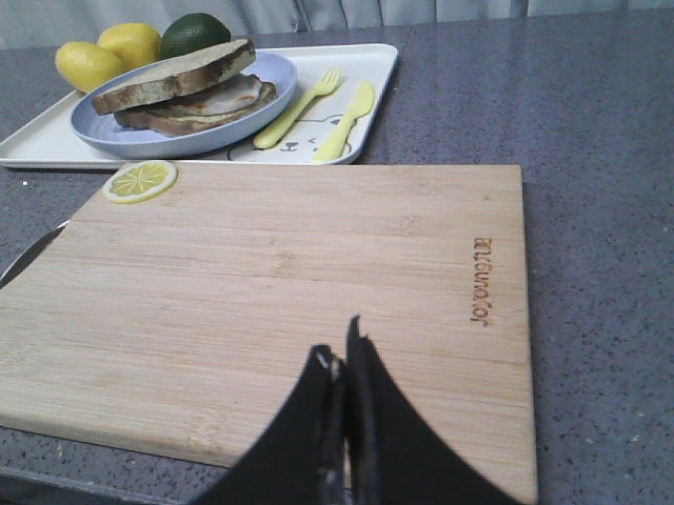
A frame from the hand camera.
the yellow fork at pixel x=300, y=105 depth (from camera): 52.1 centimetres
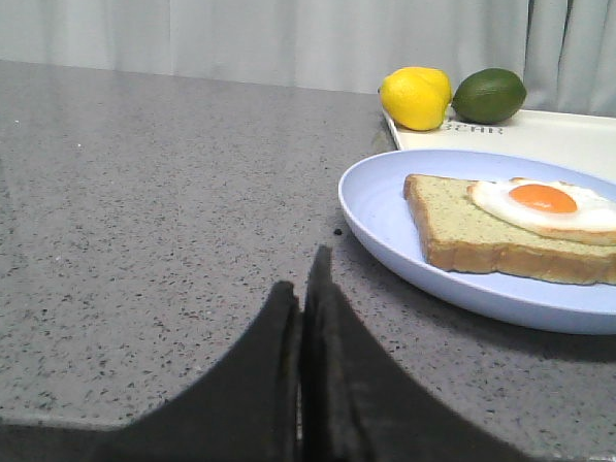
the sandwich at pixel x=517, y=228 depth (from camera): 30.8 centimetres
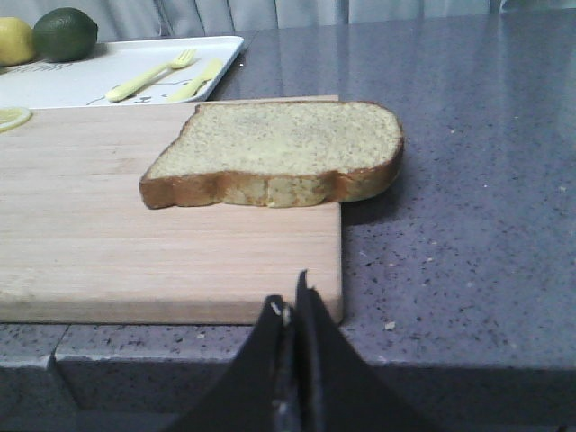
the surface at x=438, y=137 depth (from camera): 33.2 centimetres
